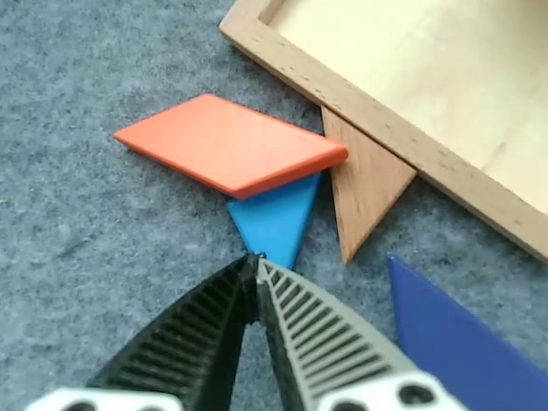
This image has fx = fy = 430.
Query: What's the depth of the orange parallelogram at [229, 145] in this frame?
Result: roughly 4.8 in
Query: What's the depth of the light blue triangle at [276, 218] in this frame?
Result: roughly 4.9 in
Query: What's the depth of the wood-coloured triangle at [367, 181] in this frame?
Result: roughly 4.7 in
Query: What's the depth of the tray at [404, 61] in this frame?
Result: roughly 5.0 in
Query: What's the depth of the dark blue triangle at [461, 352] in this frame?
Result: roughly 4.4 in
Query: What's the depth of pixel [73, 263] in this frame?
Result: roughly 5.7 in
